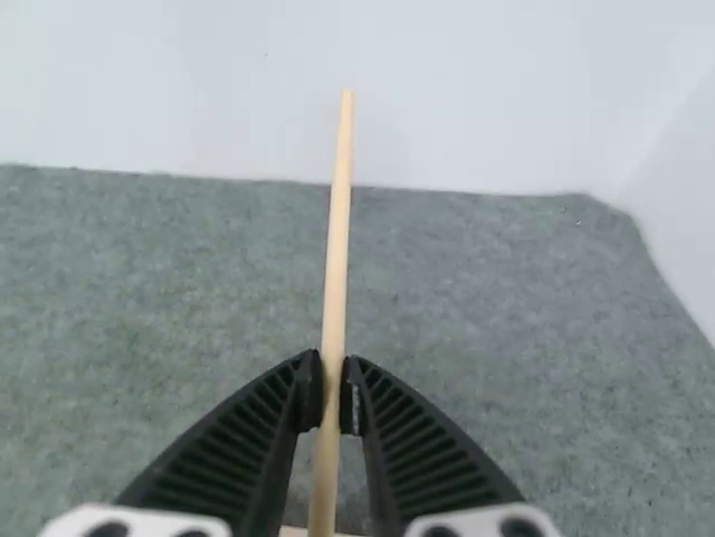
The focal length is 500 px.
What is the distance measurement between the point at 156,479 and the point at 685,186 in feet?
1.908

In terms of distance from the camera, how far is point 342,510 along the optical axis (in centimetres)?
30.8

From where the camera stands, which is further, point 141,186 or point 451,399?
point 141,186

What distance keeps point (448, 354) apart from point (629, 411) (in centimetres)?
15.5

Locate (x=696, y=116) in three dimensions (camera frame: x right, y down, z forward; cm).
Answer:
(32.8, -15.2, 50.5)

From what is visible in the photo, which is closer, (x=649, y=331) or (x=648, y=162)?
(x=649, y=331)

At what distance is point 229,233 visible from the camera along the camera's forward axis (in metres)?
0.442

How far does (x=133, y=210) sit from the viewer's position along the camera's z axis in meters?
0.435

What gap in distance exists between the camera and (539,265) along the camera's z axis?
0.504 metres

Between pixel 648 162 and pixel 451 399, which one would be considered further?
pixel 648 162

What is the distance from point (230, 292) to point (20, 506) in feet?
0.614

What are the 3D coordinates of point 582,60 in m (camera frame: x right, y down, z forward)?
(0.198, -0.192, 0.467)

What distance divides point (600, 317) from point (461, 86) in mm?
251

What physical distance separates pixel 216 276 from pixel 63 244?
11.9 cm

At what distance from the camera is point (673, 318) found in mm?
498

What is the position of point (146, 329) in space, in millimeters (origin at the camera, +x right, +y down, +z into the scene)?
(-160, 43, 365)

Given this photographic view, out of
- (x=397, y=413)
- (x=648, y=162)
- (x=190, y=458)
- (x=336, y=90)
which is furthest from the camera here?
(x=648, y=162)

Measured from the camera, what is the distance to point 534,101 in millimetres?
492

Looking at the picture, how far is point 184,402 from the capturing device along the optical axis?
1.104 ft

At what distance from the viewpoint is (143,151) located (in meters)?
0.455

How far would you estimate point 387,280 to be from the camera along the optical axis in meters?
0.447

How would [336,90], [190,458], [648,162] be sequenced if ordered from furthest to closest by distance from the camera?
1. [648,162]
2. [336,90]
3. [190,458]

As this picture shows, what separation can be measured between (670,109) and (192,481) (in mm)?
590
